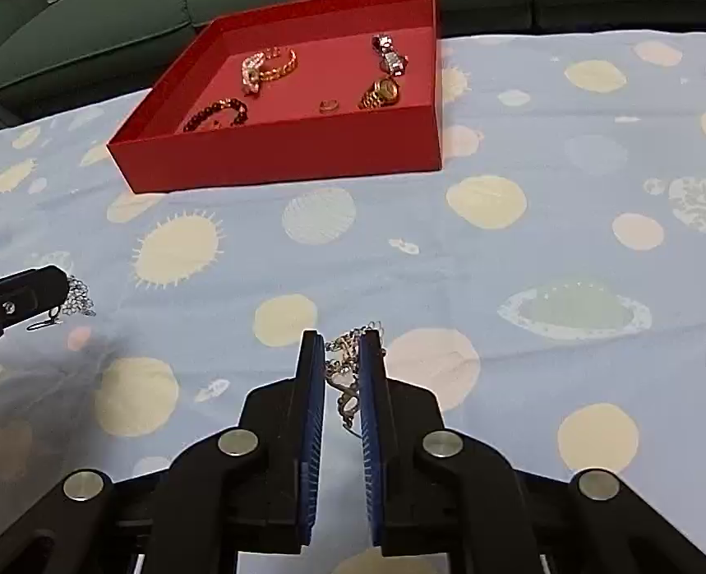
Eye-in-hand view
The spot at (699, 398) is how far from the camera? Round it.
7 in

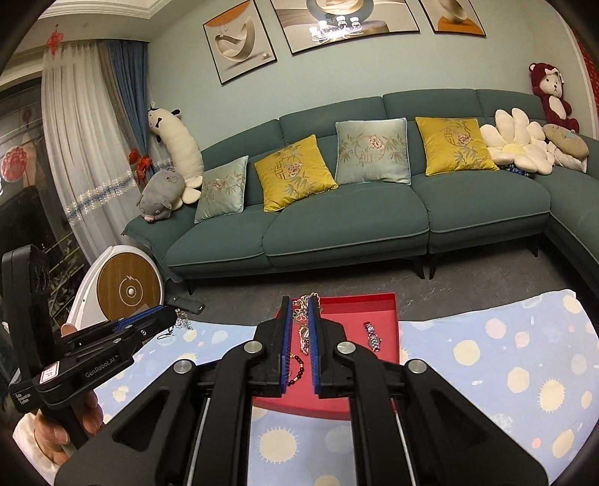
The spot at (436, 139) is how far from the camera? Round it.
39 in

